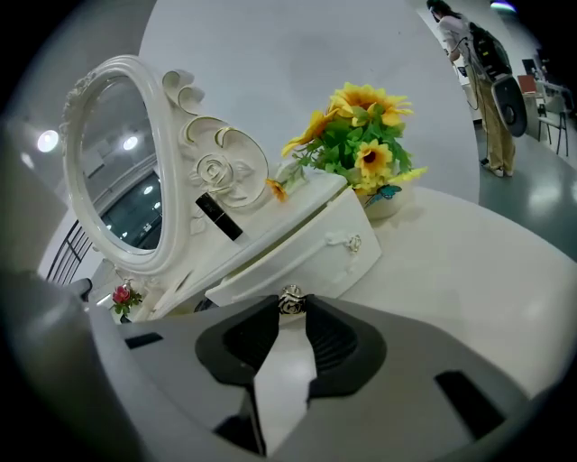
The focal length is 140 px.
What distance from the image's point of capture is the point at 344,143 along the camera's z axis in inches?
4.77

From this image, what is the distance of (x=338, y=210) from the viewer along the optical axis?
0.357 feet

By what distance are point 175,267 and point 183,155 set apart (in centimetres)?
26.0

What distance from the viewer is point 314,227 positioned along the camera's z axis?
106mm

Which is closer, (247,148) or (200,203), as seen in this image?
(200,203)

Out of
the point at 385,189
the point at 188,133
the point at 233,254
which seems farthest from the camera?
the point at 188,133

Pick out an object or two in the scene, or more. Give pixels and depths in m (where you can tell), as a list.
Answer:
- small white drawer (297, 257)
- sunflowers (361, 149): 0.090 m
- round metal knob (290, 300)

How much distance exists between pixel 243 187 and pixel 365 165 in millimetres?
189

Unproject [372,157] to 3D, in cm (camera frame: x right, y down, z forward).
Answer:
(7.0, -6.1, 9.9)

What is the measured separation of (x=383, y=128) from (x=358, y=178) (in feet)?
0.198

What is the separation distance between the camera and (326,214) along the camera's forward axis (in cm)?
10.7

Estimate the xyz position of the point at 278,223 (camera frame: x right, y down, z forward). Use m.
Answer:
(-0.011, -0.005, 0.121)

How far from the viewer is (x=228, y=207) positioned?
0.778 feet

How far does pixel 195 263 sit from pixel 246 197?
20.4 centimetres

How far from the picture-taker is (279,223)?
0.393 ft

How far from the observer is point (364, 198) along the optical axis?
0.426 ft

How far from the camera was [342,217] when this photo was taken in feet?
0.363

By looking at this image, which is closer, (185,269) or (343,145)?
(343,145)
